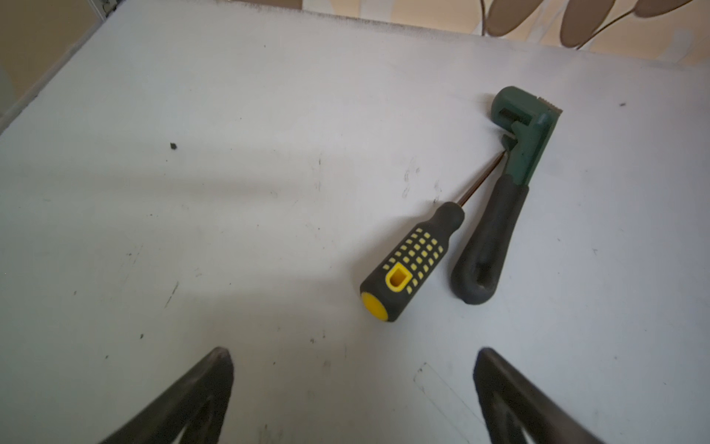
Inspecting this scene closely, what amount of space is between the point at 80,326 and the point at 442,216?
20.7 centimetres

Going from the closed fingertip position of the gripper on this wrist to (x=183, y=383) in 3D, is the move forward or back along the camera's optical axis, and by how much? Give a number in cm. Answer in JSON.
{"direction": "back", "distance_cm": 2.1}

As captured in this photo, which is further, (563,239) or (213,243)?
(563,239)

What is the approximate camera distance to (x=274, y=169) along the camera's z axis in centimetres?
18.9

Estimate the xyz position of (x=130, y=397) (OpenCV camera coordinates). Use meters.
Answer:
(-0.104, 0.076, 0.115)

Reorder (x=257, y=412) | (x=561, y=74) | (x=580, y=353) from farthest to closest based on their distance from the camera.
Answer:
(x=561, y=74)
(x=580, y=353)
(x=257, y=412)

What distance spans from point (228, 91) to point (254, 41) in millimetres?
88

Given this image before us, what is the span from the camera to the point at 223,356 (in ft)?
0.295

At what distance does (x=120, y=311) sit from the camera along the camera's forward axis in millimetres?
131

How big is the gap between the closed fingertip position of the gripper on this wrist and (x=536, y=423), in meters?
0.057

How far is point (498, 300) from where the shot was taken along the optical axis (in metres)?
0.161

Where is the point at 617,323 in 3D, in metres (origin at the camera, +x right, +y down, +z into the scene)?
(0.173, 0.063, 0.163)

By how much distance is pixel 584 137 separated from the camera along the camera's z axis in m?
0.263

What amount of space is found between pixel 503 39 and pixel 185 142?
462 millimetres

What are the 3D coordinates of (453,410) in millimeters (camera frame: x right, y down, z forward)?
(52, 91, 128)

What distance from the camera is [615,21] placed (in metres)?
0.373

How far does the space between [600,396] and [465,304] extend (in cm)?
8.4

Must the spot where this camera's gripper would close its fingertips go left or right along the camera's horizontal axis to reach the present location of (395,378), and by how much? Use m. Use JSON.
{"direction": "right", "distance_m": 0.023}

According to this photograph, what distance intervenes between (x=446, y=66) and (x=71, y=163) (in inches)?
14.15

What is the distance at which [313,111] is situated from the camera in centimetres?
22.8

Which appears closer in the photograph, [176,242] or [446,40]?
[176,242]

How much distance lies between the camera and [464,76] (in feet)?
0.962

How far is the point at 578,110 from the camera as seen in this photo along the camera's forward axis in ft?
0.946

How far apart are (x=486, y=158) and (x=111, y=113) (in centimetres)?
31.5

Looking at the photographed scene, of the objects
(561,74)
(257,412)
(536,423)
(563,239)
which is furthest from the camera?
(561,74)

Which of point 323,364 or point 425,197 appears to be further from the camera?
point 425,197

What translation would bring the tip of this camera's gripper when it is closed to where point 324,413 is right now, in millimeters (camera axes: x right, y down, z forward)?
(-14, 37, 27)
